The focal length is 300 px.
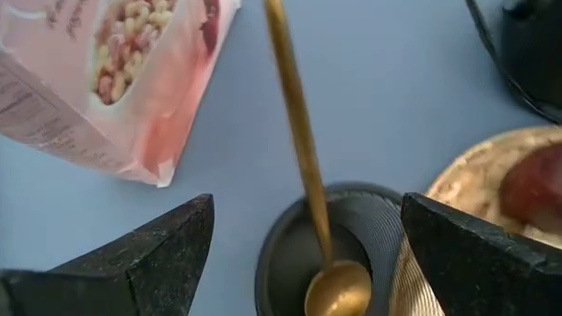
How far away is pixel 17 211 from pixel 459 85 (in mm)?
373

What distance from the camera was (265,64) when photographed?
26.7 centimetres

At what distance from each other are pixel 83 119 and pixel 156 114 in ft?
0.201

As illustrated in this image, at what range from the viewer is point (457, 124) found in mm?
260

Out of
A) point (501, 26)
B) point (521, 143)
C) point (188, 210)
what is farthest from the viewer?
point (501, 26)

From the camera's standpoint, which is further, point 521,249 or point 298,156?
point 298,156

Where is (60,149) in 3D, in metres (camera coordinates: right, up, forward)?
(-0.090, 0.003, 0.122)

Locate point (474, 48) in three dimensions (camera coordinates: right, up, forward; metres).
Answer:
(0.191, 0.108, 0.289)

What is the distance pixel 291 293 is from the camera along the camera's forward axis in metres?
0.173

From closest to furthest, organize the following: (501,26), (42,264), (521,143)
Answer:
(42,264) → (521,143) → (501,26)

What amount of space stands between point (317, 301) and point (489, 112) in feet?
0.753

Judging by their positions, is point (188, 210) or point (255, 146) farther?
point (255, 146)

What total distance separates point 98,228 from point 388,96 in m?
0.255

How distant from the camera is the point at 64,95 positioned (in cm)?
10.7

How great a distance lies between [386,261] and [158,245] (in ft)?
0.616

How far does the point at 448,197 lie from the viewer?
22.8 cm

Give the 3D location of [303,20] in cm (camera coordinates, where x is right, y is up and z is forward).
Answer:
(2.2, 13.2, 28.6)

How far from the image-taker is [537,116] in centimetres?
26.9

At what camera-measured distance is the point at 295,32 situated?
281mm

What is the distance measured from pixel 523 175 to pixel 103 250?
0.787 feet

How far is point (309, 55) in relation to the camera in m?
0.274

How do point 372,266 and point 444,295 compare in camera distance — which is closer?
point 444,295

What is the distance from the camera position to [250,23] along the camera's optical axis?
0.920 feet
